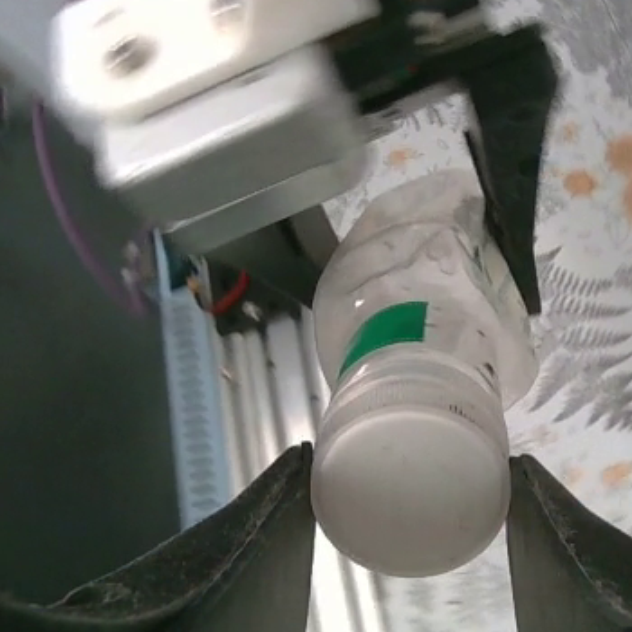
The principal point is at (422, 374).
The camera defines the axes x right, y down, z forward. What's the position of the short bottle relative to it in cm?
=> [0.0, -1.5, 17.7]
